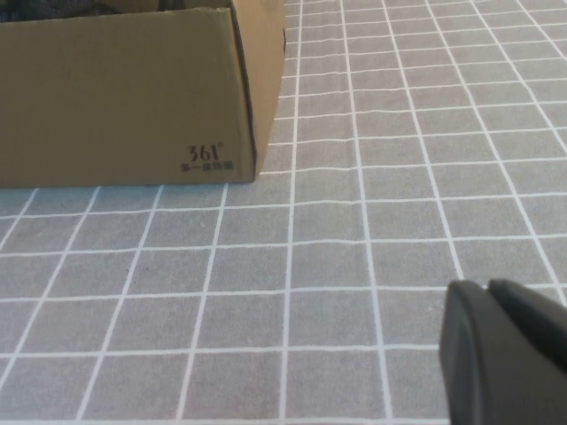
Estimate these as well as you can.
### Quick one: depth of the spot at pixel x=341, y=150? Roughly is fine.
16 inches

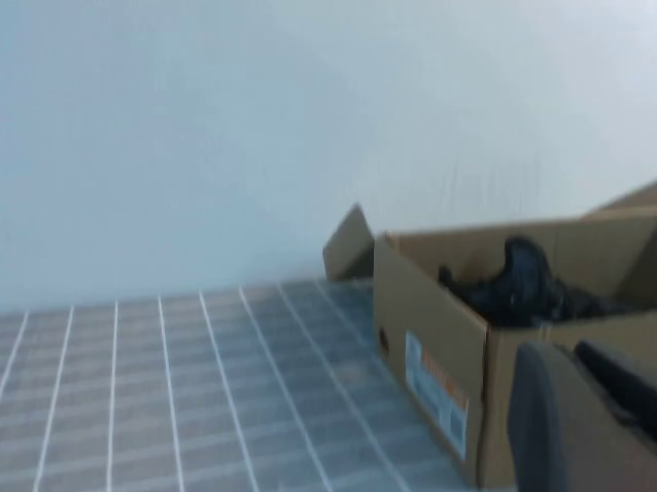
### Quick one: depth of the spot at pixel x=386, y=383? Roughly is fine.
22 inches

